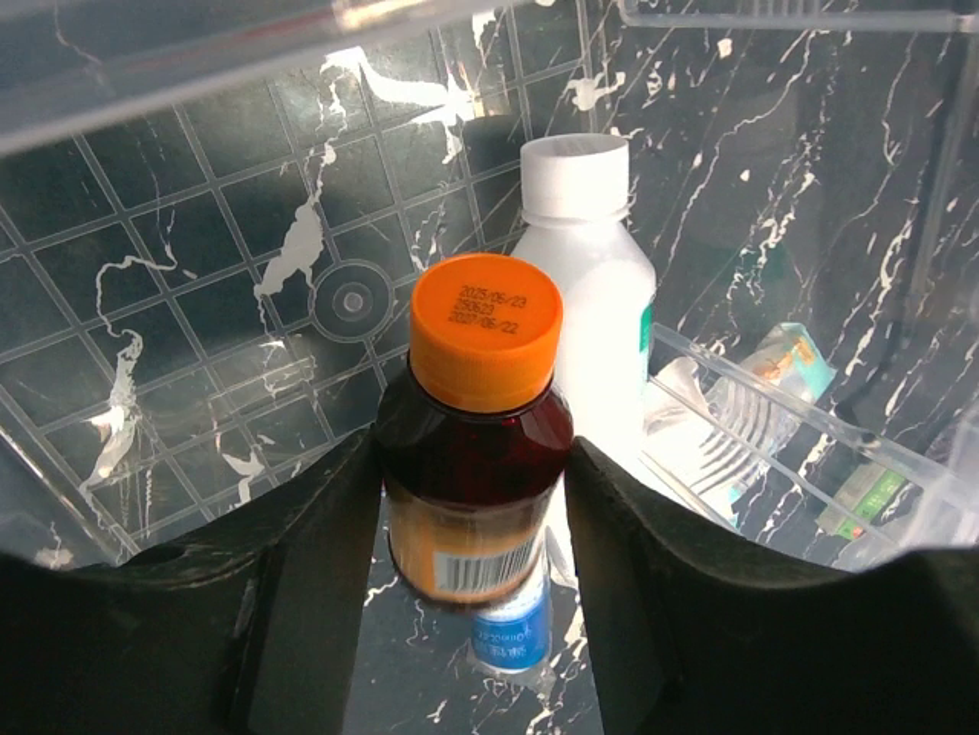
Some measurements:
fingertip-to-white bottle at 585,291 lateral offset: 3.1cm right
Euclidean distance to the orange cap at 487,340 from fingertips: 5.1cm
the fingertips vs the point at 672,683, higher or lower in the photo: higher
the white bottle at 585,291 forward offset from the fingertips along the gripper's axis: 4.2cm
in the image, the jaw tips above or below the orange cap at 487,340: below
